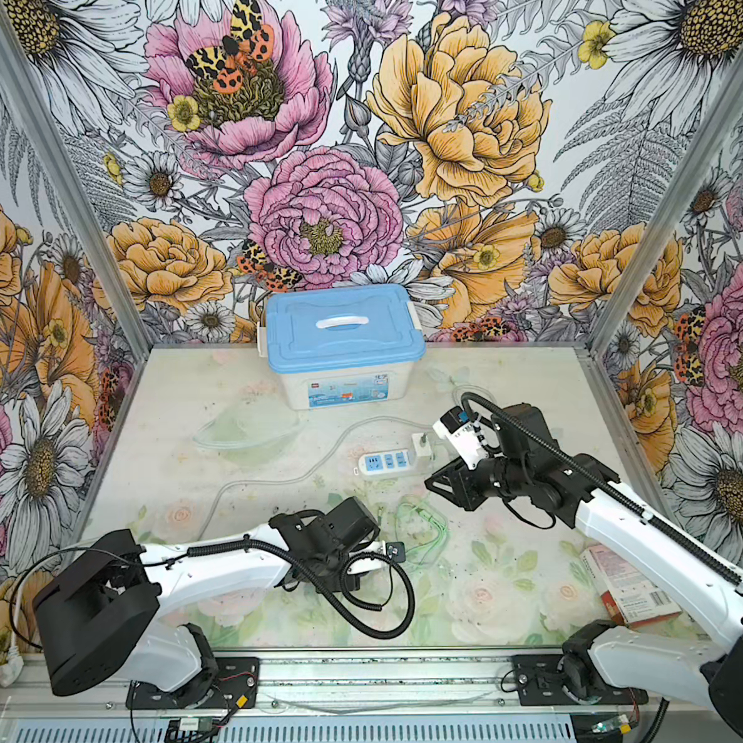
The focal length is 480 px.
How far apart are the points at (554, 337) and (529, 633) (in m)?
0.766
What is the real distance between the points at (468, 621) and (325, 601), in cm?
36.0
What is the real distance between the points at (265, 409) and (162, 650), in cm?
61.4
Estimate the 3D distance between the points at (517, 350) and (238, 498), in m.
0.800
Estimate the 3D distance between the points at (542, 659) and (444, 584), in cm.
18.8
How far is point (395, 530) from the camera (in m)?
0.919
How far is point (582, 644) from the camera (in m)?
0.658
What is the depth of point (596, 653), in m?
0.635
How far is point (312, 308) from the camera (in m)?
1.069
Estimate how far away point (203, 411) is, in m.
1.111
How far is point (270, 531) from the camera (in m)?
0.592
